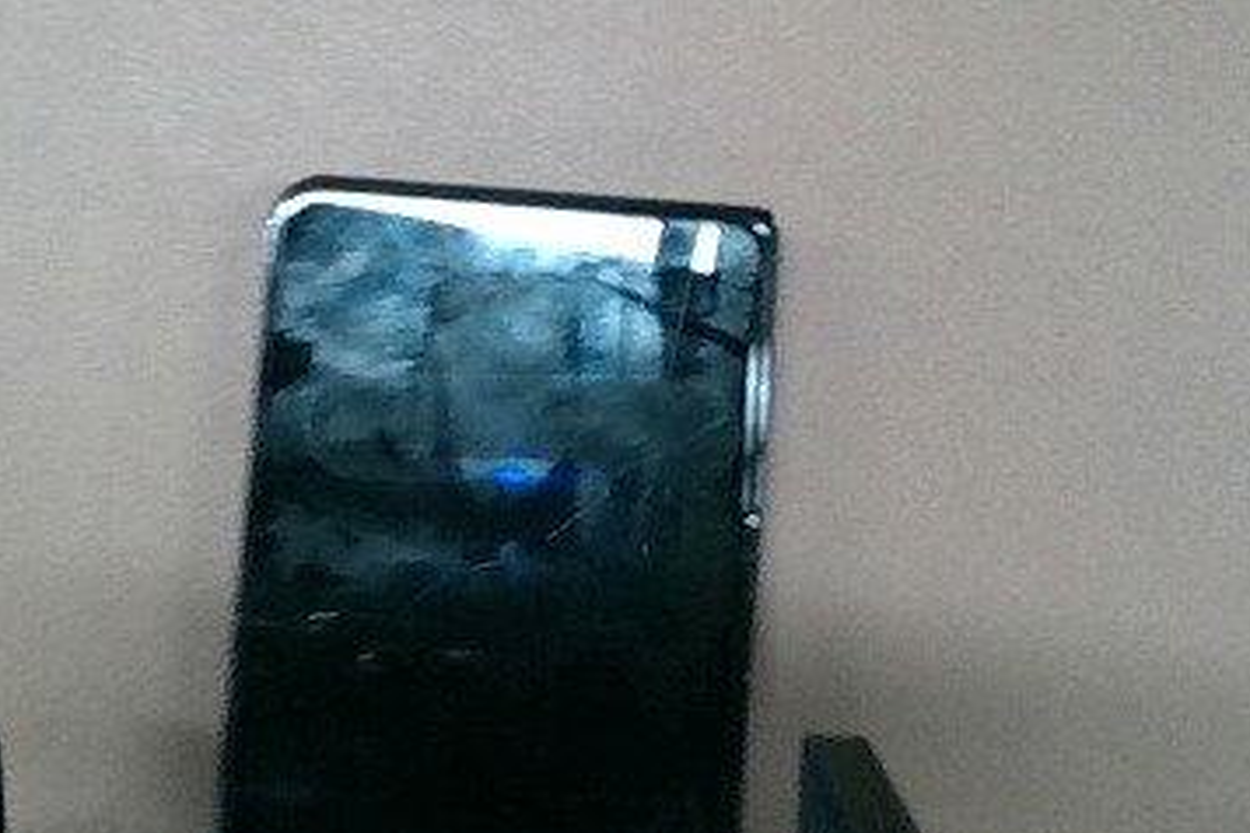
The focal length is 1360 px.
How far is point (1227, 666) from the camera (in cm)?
19.3
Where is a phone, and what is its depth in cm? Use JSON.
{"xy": [488, 656], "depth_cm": 18.2}
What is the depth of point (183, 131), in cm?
20.1
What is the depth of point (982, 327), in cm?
19.7
